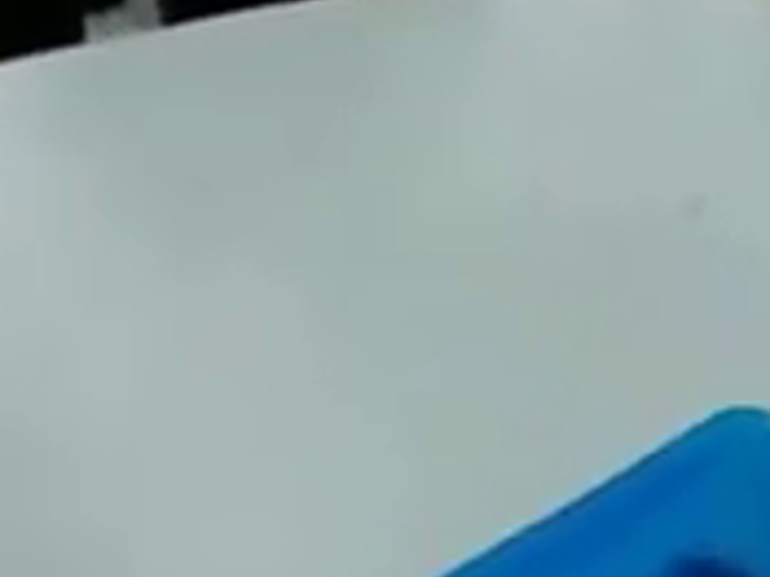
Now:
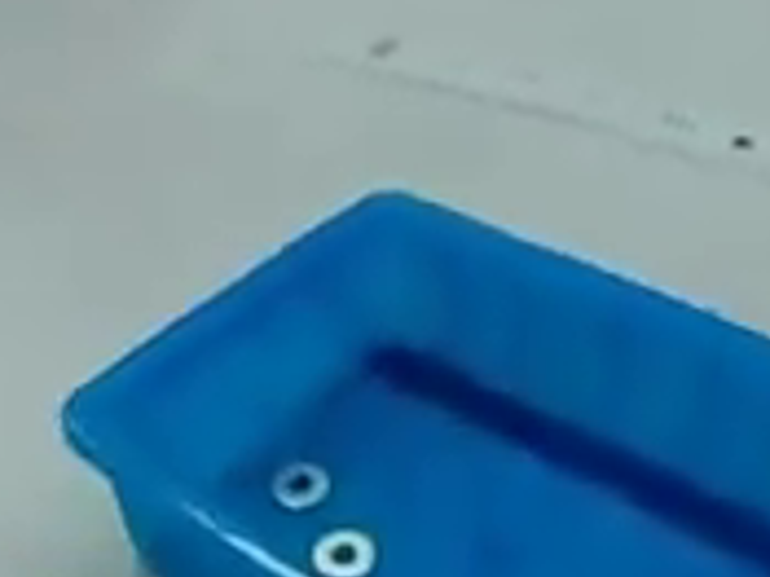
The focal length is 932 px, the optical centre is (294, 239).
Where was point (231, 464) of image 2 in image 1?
out of view
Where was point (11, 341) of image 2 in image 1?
[290, 467]
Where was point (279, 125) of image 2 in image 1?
[588, 276]
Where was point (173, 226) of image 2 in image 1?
[475, 371]
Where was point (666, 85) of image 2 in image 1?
out of view
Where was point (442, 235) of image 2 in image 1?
out of view
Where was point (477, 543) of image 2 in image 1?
out of view
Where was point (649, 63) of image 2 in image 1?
out of view
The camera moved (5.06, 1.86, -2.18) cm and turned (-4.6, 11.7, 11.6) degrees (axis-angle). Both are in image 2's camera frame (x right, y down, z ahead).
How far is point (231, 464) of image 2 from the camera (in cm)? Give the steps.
Match in image 1: out of view, so can't triangulate
Estimated depth ≈ 24.6 cm
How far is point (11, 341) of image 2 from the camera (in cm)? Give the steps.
Match in image 1: (290, 467)
Lens distortion: too large to triangulate
Estimated depth ≈ 31.4 cm
